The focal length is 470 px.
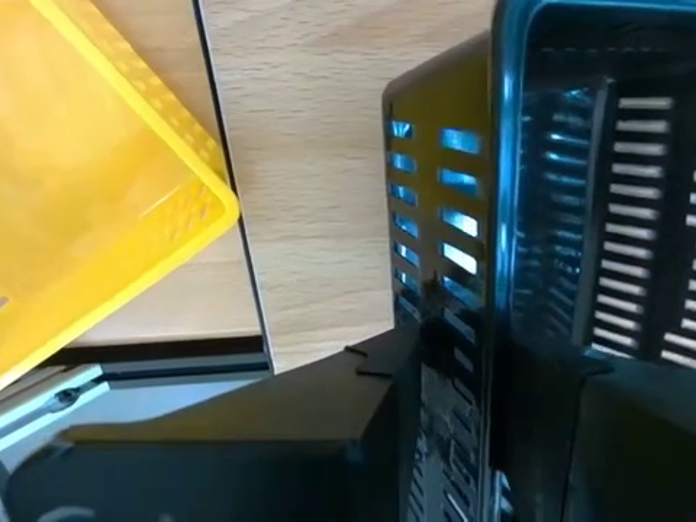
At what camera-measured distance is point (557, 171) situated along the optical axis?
0.156 m

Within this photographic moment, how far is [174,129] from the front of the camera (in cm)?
15.6

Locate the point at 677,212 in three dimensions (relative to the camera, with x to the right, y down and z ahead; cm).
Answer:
(10.0, -1.5, 13.3)

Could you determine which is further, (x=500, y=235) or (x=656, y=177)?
(x=656, y=177)

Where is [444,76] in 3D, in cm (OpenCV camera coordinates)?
(1.8, -3.5, 8.6)

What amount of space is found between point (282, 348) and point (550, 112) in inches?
5.94

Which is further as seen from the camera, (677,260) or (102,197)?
(102,197)

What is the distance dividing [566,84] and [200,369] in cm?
22.9

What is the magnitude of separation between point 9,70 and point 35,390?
0.515ft

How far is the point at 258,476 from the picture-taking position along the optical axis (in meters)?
0.036

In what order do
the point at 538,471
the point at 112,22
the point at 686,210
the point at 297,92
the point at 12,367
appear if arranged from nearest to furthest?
the point at 538,471, the point at 686,210, the point at 297,92, the point at 112,22, the point at 12,367

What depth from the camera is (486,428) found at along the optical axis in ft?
0.266

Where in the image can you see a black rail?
(171, 350)

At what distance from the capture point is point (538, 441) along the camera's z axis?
6.3cm

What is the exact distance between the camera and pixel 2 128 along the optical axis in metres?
0.204

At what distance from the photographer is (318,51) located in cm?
15.3

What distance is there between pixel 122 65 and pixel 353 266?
105 millimetres

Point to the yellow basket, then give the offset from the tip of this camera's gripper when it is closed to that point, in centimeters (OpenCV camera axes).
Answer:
[47, 189], offset (-15.1, -5.1, 10.9)

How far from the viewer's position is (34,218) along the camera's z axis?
223 millimetres
